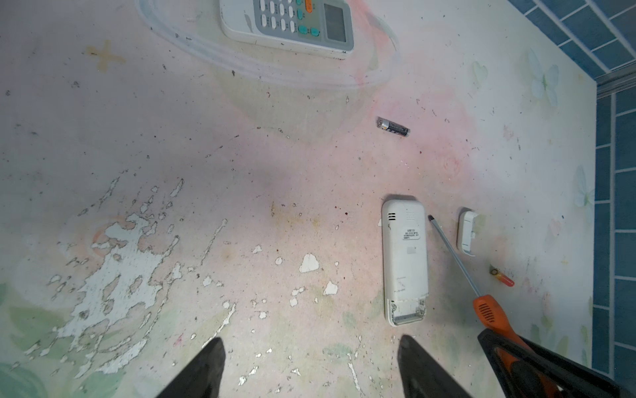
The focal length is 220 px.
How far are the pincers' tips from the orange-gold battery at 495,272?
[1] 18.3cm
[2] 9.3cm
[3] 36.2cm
[3]
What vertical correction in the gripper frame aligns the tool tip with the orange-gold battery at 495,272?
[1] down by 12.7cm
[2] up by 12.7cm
[1]
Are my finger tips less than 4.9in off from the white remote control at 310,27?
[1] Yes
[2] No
[2]
